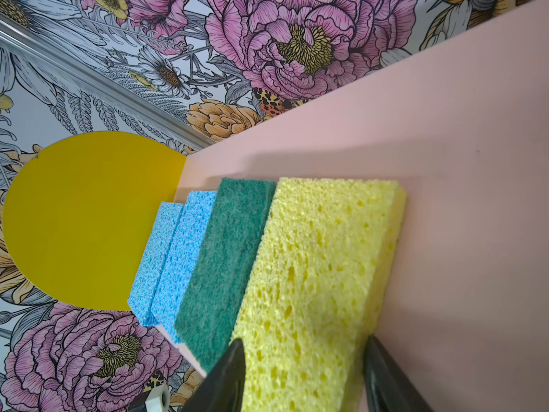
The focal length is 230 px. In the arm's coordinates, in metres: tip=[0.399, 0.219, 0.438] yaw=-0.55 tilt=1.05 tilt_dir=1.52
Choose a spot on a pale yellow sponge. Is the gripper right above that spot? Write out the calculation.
Pale yellow sponge: pixel (314, 295)
Spot straight below the gripper: (306, 349)
Offset right in the picture ≈ 0.004 m
Offset up in the picture ≈ 0.020 m
Picture right, in the arm's axes = (cos(yaw), sin(yaw)) = (cos(-0.55), sin(-0.55)) = (0.853, -0.523)
Picture up, in the arm's axes = (-sin(yaw), cos(yaw)) = (0.523, 0.853)
Move = offset right × picture right + offset up × picture up = 0.004 × (0.853, -0.523) + 0.020 × (0.523, 0.853) = (0.014, 0.015) m
Goal = tip + move = (0.399, 0.219) + (0.014, 0.015) = (0.413, 0.234) m
Distance to move = √(0.014² + 0.015²) = 0.021 m
Lined up (within 0.02 m)? 0.021 ≥ 0.02, so no
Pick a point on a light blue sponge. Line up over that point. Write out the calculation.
Light blue sponge: pixel (154, 258)
Spot straight below the gripper: (306, 349)
Offset right in the picture ≈ -0.223 m
Offset up in the picture ≈ 0.072 m
Picture right, in the arm's axes = (cos(yaw), sin(yaw)) = (cos(-0.55), sin(-0.55)) = (0.853, -0.523)
Picture up, in the arm's axes = (-sin(yaw), cos(yaw)) = (0.523, 0.853)
Move = offset right × picture right + offset up × picture up = -0.223 × (0.853, -0.523) + 0.072 × (0.523, 0.853) = (-0.153, 0.178) m
Goal = tip + move = (0.399, 0.219) + (-0.153, 0.178) = (0.246, 0.397) m
Distance to move = √((-0.153)² + 0.178²) = 0.235 m
Already lined up (within 0.02 m)? 0.235 ≥ 0.02, so no
